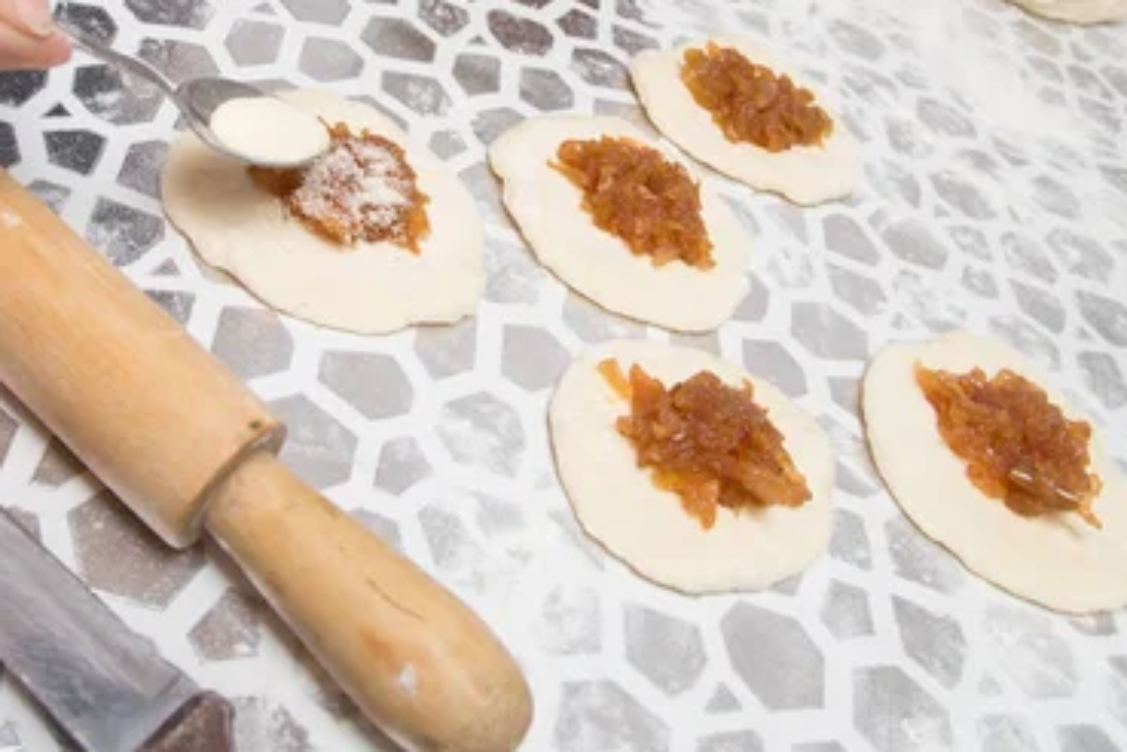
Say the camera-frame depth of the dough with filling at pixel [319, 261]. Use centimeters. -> The dough with filling at pixel [319, 261] sits about 42.5 cm away.
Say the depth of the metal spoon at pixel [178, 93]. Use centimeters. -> The metal spoon at pixel [178, 93] sits about 40.9 cm away.
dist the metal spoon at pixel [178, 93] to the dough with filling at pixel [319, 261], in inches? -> ~2.2 in
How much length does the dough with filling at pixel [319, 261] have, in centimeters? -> Somewhere around 8.5 cm.
